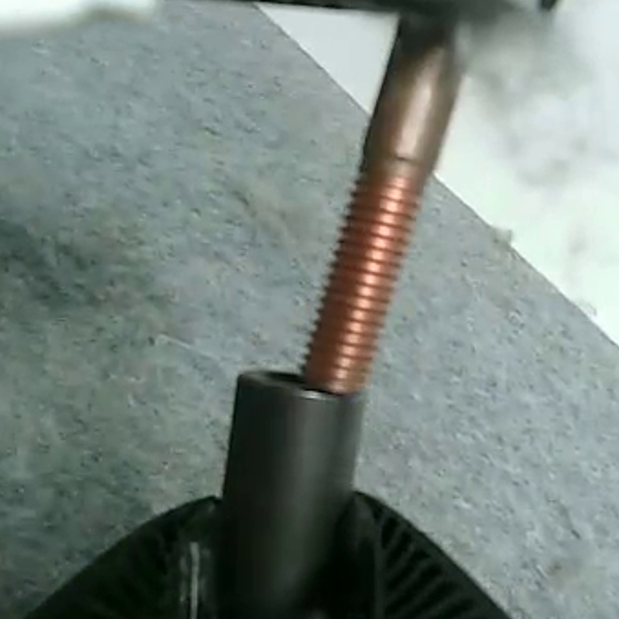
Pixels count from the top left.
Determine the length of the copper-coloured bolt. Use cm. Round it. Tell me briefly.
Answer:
The physical length of the copper-coloured bolt comes to roughly 5 cm.
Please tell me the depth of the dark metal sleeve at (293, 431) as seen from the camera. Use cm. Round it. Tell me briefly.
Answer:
Looking through the camera, the dark metal sleeve at (293, 431) is about 11 cm away.
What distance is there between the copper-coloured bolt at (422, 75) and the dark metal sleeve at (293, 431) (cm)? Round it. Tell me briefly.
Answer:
Straight-line distance, the copper-coloured bolt at (422, 75) to the dark metal sleeve at (293, 431): 5 cm.
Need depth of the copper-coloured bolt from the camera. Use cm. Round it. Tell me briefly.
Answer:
Looking through the camera, the copper-coloured bolt is about 12 cm away.
